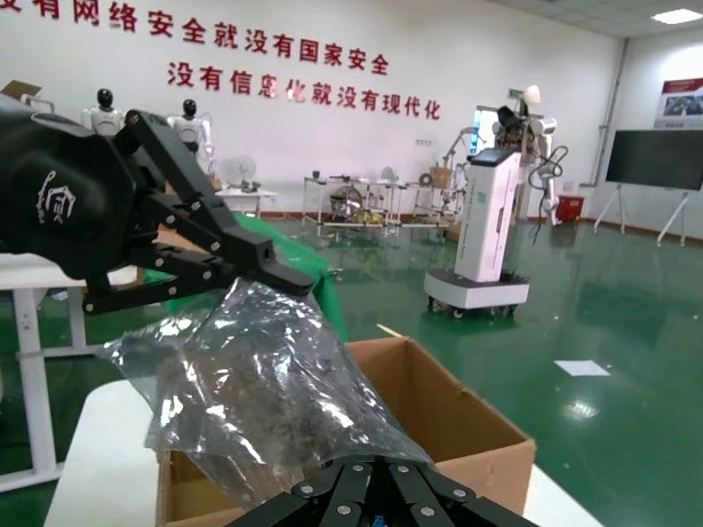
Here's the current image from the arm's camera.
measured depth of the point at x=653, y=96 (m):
6.9
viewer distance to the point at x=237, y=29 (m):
5.5
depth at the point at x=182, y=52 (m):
5.4
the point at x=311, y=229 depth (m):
6.0
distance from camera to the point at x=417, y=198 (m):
6.6
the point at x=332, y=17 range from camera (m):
5.8
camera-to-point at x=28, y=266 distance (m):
1.3
